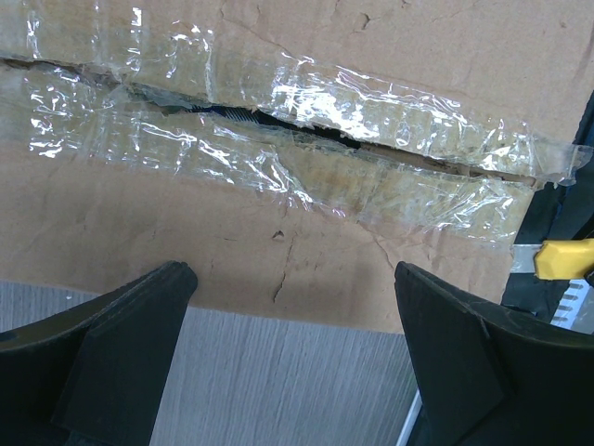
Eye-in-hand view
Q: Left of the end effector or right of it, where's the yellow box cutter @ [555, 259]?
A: right
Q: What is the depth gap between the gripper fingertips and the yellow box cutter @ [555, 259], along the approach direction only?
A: 1.9 centimeters
